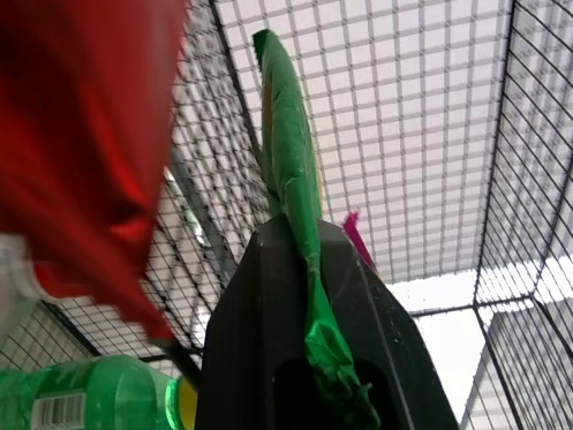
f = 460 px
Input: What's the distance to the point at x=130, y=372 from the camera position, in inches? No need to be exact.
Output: 9in.
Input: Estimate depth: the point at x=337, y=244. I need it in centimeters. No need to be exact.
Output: 8cm.
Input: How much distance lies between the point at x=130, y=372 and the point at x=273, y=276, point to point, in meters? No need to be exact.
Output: 0.20m.
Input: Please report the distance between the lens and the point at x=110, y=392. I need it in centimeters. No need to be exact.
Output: 23cm.
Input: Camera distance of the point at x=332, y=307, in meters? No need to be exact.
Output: 0.07m.
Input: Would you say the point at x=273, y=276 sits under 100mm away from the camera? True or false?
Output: True.
